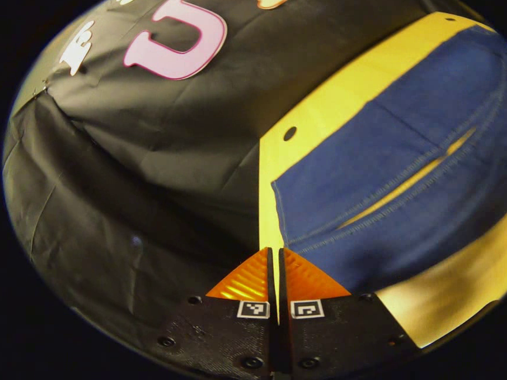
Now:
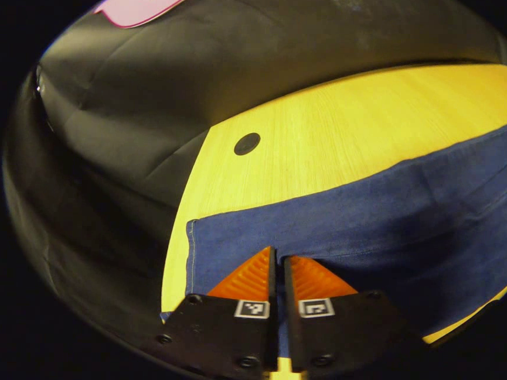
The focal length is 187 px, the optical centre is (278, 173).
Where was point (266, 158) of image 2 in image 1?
[308, 134]
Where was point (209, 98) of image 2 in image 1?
[254, 117]
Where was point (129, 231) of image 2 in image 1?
[217, 234]
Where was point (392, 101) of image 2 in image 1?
[362, 78]
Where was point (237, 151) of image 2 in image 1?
[285, 139]
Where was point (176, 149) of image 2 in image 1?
[239, 162]
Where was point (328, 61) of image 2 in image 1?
[316, 70]
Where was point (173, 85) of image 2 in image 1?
[225, 114]
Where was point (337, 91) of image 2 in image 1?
[331, 86]
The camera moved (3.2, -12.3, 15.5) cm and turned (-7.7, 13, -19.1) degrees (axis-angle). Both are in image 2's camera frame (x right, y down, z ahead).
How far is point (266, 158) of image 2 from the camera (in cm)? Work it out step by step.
Same point in image 1: (308, 134)
Lens distortion: too large to triangulate
Depth by eye ~ 26.8 cm
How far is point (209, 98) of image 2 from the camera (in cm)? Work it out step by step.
Same point in image 1: (254, 117)
Lens distortion: too large to triangulate
Depth by eye ~ 35.2 cm
